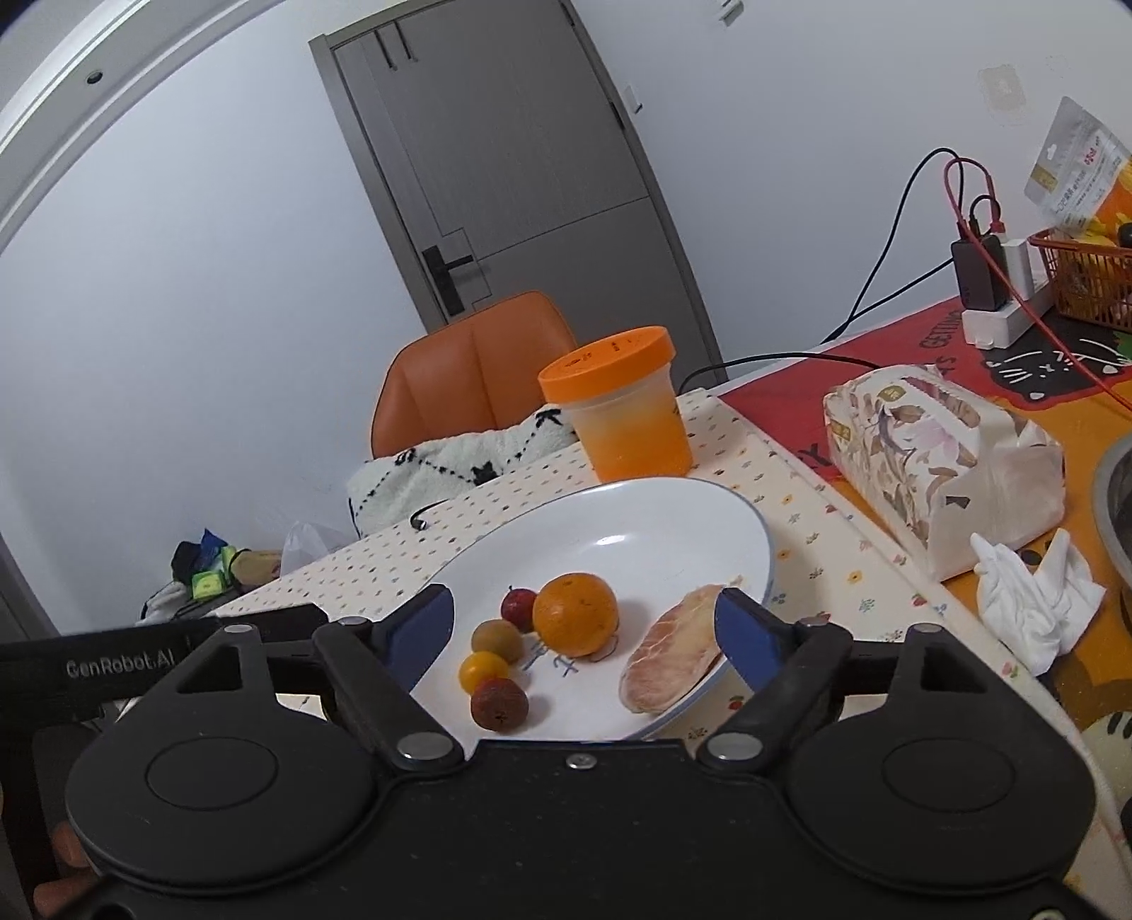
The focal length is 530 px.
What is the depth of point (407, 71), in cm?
128.6
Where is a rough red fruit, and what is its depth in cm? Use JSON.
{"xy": [499, 705], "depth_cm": 20.7}
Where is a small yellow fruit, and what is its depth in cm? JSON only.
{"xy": [483, 671], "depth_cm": 22.7}
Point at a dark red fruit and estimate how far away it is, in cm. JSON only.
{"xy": [518, 607], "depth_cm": 27.5}
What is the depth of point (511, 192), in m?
1.485
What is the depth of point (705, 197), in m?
1.286
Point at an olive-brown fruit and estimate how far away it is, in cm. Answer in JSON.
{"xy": [497, 639], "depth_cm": 25.1}
